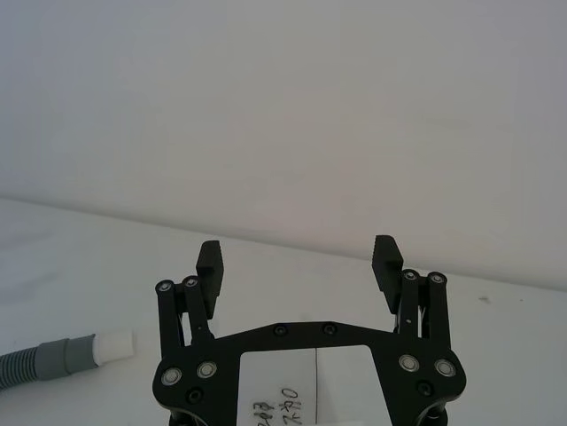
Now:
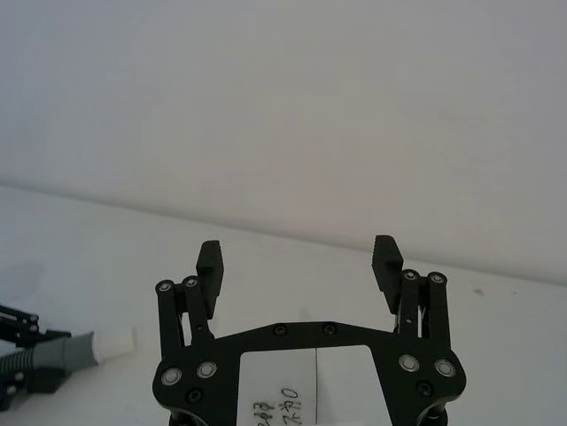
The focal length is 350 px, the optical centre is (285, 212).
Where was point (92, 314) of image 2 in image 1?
[93, 316]
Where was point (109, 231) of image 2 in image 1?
[112, 234]
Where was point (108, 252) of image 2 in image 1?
[111, 255]
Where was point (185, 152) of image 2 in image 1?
[188, 156]
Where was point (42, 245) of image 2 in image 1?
[45, 247]
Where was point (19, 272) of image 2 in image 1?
[22, 273]
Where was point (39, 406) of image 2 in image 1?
[38, 408]
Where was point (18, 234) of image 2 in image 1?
[22, 236]
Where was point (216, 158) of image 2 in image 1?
[219, 162]
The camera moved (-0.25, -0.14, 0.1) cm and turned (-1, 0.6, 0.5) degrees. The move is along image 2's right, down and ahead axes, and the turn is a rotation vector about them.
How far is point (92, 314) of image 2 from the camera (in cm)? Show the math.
Match in image 1: (93, 316)
Lens distortion: small
Corrected for the turn = (93, 316) rotated by (1, -0.6, -0.5) degrees = (90, 312)
Shift in x = 90 - 92 = -2 px, too small to triangulate
Estimated depth ≈ 35.6 cm
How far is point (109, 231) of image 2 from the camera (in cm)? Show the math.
Match in image 1: (112, 234)
Lens distortion: small
Corrected for the turn = (112, 234) rotated by (1, -0.6, -0.5) degrees = (108, 230)
Shift in x = 108 - 109 = -1 px, too small to triangulate
Estimated depth ≈ 45.9 cm
